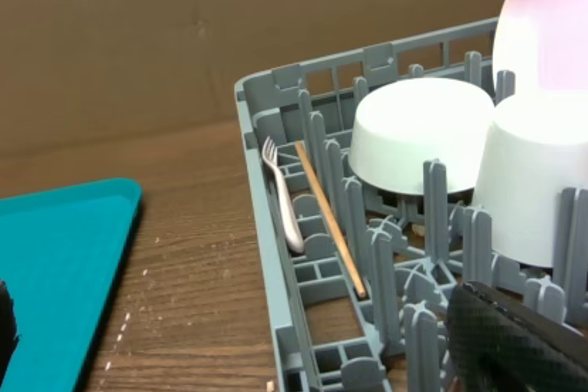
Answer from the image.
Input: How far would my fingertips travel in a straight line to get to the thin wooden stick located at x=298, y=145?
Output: 15.9 inches
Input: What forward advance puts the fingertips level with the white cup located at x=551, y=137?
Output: 6.0 inches
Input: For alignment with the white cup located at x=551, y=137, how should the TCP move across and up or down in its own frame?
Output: 6.7 inches right / 1.2 inches down
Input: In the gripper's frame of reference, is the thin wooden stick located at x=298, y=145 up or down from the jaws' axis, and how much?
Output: 5.6 inches down
